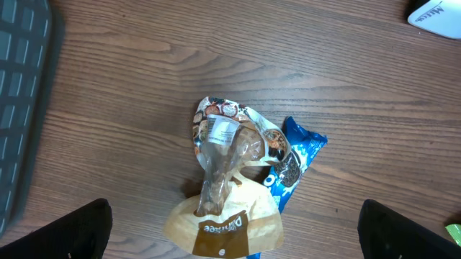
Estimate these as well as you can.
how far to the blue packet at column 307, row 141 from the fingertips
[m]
0.227 m.
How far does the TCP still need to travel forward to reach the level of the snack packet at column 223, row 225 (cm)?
13.8 cm.
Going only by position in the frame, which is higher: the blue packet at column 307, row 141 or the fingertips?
The blue packet at column 307, row 141.
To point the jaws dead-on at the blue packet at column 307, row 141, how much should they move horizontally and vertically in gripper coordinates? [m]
Right 0.098 m, then down 0.072 m.
